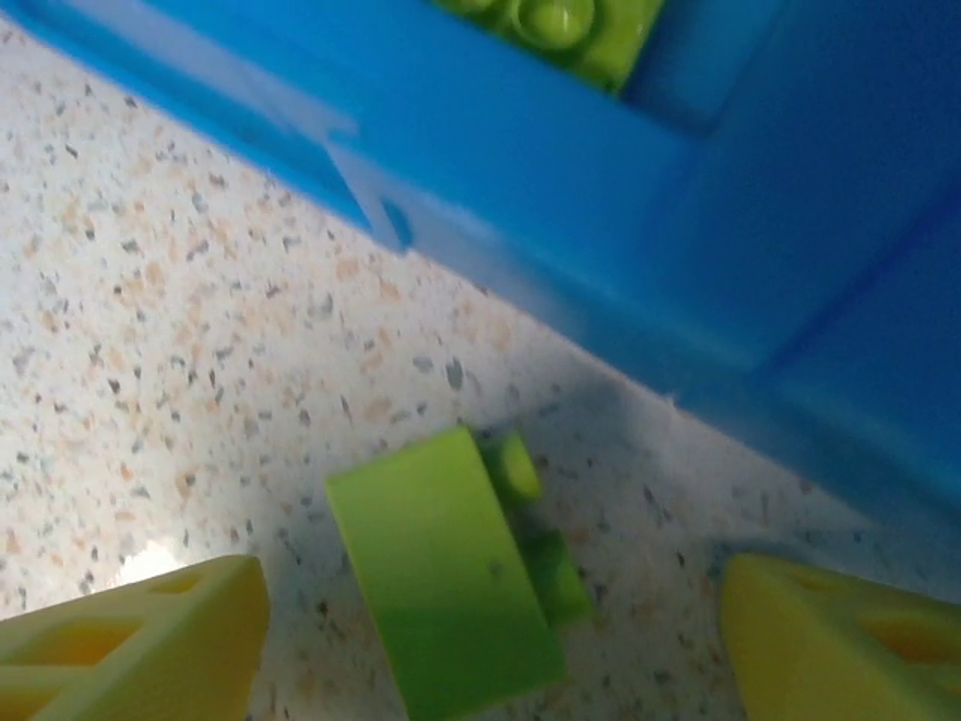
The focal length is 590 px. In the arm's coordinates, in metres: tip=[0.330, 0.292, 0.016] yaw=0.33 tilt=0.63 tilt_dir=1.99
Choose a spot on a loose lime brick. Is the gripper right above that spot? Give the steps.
Loose lime brick: at (443, 586)
Spot straight below the gripper: (491, 584)
Offset right in the image ≈ -0.005 m
Offset up in the image ≈ 0.005 m
Image right, in the arm's axes = (cos(yaw), sin(yaw)) = (cos(0.33), sin(0.33)) = (0.946, 0.324)
Image up, in the arm's axes = (-sin(yaw), cos(yaw)) = (-0.324, 0.946)
Move = offset right · image right + offset up · image up = -0.005 · (0.946, 0.324) + 0.005 · (-0.324, 0.946) = (-0.006, 0.003) m
Target = tip + move = (0.330, 0.292) + (-0.006, 0.003) = (0.324, 0.295) m
Length of the move = √((-0.006)² + 0.003²) = 0.007 m
Lined up (within 0.02 m)? 0.007 < 0.02, so yes
